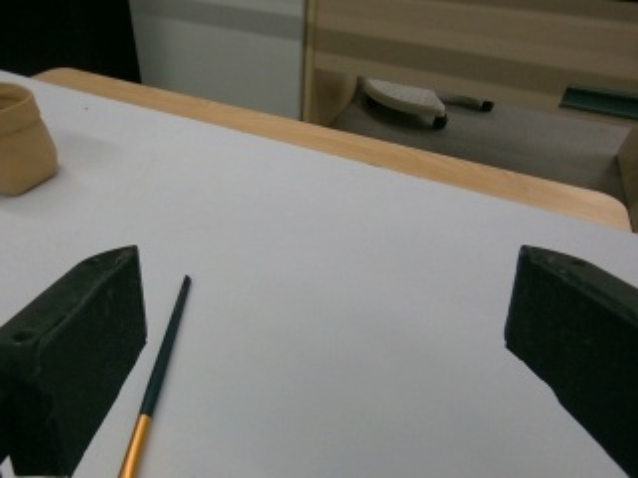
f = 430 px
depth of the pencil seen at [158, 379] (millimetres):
240
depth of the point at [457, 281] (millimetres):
324
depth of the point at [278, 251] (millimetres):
336
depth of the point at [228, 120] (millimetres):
545
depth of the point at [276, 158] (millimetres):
443
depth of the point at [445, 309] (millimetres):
302
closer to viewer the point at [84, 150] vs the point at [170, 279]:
point at [170, 279]
